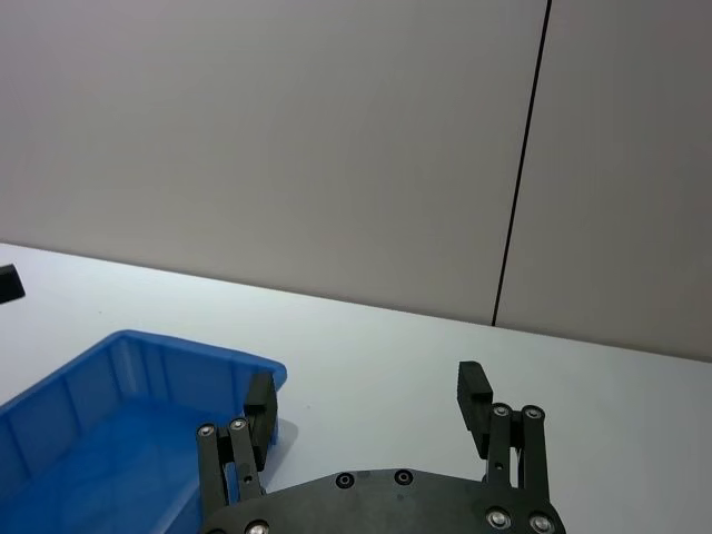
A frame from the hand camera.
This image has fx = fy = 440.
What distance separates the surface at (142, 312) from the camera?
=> 58.0 centimeters
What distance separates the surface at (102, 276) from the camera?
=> 66.5 centimeters
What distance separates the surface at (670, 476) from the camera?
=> 36.1 centimeters
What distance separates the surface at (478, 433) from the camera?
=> 14.4 centimeters
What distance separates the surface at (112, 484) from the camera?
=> 33.7 centimeters
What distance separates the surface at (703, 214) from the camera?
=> 45.0 centimeters
